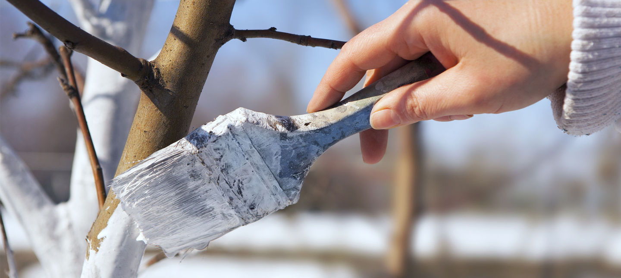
**Question:** Okay, and how long is the paintbrush, in centimetres?
**Answer:** Roughly 19.4 centimeters

**Question:** I'd like the distance from the camera to the paintbrush. Answer in centimetres.
**Answer:** Roughly 24.2 centimeters

**Question:** Compare the thin twig at pixel (x=83, y=124) with the wooden brush handle: which one is closer to the camera?
**Answer:** The wooden brush handle

**Question:** Check whether the paintbrush measures more than 5 centimeters from side to side.
**Answer:** Yep

**Question:** open gripper how much for the thin twig at pixel (x=83, y=124), in centimetres?
**Answer:** Roughly 0.6 centimeters

